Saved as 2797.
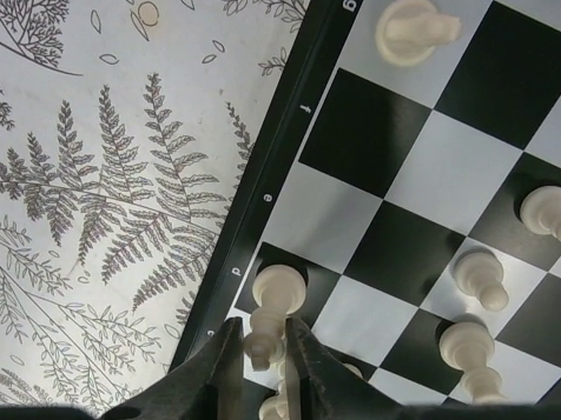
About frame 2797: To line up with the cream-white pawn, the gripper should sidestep right.
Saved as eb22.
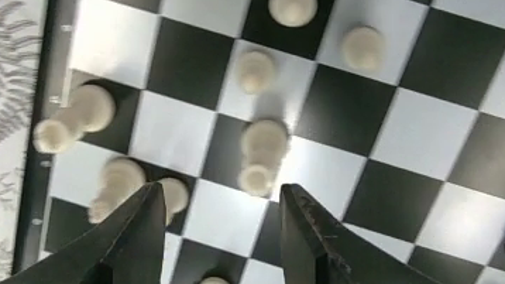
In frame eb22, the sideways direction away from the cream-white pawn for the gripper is right.
